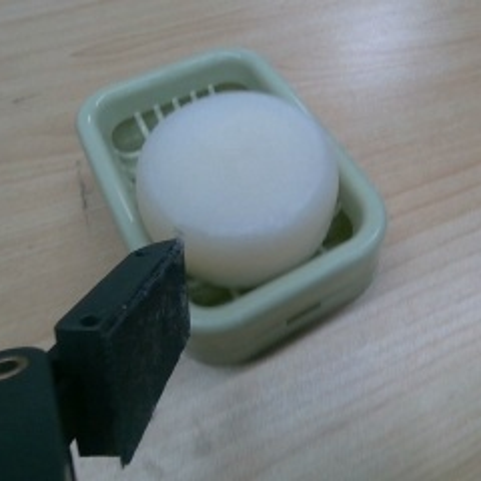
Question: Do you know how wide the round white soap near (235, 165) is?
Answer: 6.4 cm

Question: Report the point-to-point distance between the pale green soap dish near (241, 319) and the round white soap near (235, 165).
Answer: 4.8 cm

